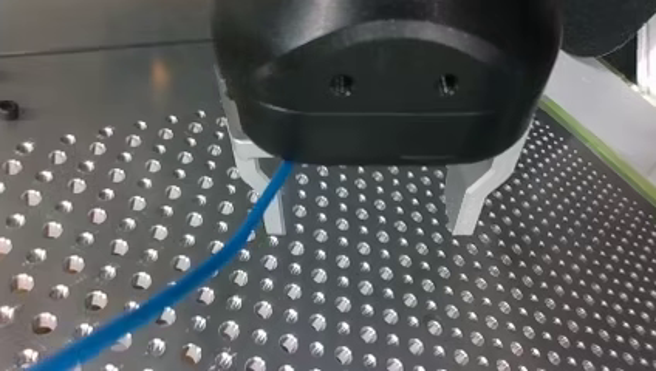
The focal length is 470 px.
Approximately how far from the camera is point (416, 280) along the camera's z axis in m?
0.283

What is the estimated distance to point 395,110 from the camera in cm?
8.3

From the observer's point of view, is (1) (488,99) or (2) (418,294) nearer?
(1) (488,99)

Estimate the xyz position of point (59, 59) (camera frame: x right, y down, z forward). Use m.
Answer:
(-0.161, -0.083, 0.277)

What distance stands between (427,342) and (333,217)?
0.090 meters

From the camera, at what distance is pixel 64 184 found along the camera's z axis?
0.738ft

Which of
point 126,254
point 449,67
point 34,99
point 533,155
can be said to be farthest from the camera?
point 533,155

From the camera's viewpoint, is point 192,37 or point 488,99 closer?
point 488,99

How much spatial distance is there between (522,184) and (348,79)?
0.373 m

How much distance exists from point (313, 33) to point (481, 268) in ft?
0.900

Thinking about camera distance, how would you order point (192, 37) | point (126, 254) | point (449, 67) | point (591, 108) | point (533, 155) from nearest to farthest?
point (449, 67) < point (126, 254) < point (192, 37) < point (533, 155) < point (591, 108)

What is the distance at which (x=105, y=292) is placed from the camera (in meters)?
0.200

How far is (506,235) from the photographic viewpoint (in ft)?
1.163

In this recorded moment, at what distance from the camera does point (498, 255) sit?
334 mm

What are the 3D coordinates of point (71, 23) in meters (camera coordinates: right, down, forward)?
(-0.168, -0.113, 0.303)

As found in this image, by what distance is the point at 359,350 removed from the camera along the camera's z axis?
235 mm

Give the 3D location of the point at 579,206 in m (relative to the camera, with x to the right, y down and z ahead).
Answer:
(0.227, 0.006, 0.436)

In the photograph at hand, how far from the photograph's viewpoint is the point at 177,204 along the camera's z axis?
0.805 ft

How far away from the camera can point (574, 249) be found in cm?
38.3

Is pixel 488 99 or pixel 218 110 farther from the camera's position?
pixel 218 110

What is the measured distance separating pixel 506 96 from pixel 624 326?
1.122 ft

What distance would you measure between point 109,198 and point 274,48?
190 mm

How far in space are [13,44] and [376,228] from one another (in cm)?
23.9
